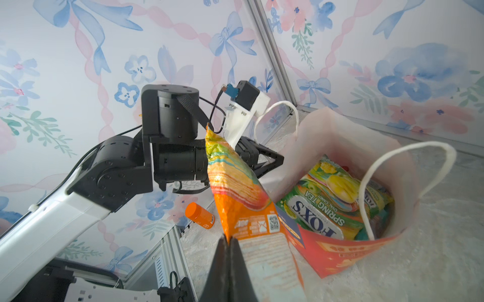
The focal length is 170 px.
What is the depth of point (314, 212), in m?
0.299
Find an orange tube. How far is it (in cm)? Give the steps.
Location: (197, 214)
Edge pixels: (186, 207), (213, 224)
Apparent size = √((213 - 186)² + (224 - 207)²) = 32 px
Physical size ≈ 11.4 cm
Depth = focal length · physical size / apparent size = 170 · 11.4 / 32 = 60.6 cm
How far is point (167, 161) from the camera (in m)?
0.226
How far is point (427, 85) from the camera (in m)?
0.376
